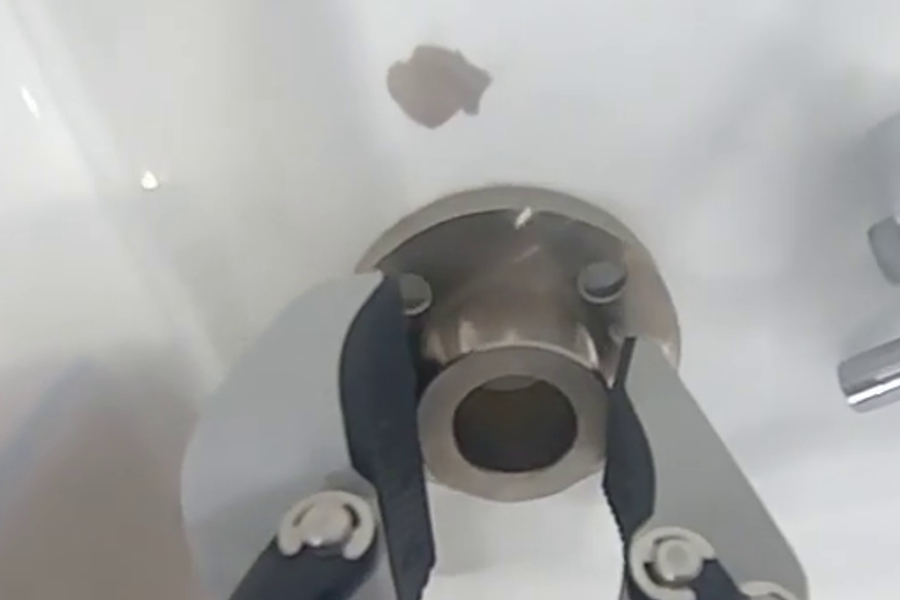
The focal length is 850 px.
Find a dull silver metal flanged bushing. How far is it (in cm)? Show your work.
Pixel: (526, 292)
Edges: (484, 188), (581, 479)
Size in pixels = √((581 − 484)² + (479 − 188)²) = 307 px
True size ≈ 4.7 cm
Distance = focal length × true size ÷ size in pixels = 850 × 4.7 ÷ 307 = 13.0 cm
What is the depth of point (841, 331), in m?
0.144
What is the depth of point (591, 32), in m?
0.115
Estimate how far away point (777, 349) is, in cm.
14.5
